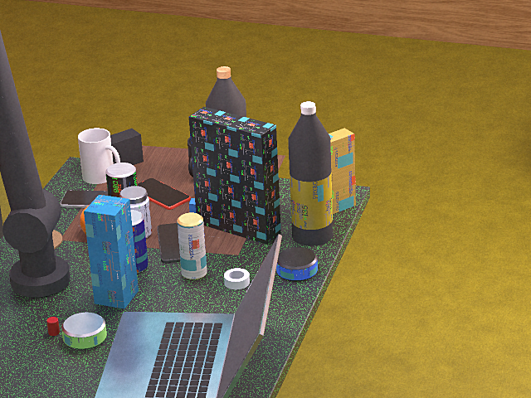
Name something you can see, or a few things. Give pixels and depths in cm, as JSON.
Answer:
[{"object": "mug", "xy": [95, 154], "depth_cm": 353.3}]

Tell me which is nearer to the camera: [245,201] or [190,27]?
[245,201]

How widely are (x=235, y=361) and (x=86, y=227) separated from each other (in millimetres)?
458

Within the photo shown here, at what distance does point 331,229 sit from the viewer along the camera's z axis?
3297mm

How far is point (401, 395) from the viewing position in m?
3.873

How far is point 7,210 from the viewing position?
479.4 centimetres

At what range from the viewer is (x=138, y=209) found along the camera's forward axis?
3.293 metres

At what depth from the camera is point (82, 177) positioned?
11.781ft

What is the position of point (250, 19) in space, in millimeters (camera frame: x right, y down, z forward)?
(-56, -697, 6013)

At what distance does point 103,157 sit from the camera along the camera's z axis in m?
3.543

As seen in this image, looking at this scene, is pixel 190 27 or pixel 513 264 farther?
pixel 190 27

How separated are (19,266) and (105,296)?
0.217m

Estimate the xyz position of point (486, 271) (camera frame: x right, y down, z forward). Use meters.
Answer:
(0.623, 0.204, 4.361)

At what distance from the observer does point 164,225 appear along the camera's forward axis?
11.057ft

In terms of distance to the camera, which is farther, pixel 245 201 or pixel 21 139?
pixel 245 201

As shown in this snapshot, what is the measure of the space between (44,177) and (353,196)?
1.801 m

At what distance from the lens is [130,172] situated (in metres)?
3.352

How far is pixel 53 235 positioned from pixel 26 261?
0.227m
